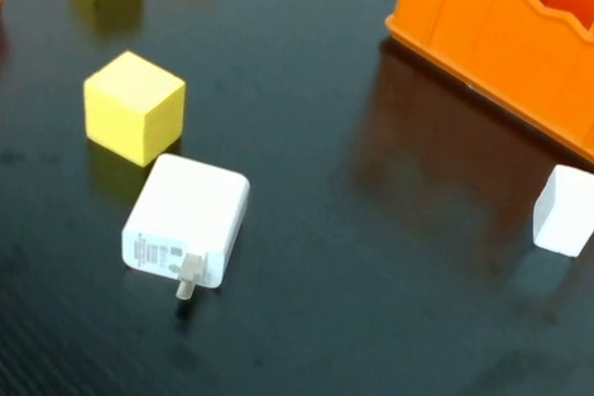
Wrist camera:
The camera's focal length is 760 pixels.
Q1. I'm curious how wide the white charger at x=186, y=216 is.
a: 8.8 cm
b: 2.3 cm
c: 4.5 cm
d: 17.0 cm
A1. c: 4.5 cm

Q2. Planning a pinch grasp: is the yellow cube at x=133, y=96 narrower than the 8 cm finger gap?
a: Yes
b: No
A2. a: Yes

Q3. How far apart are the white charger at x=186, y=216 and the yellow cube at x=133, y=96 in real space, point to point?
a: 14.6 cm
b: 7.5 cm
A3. b: 7.5 cm

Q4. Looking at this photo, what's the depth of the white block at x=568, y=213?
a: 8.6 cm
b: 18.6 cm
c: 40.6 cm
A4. c: 40.6 cm

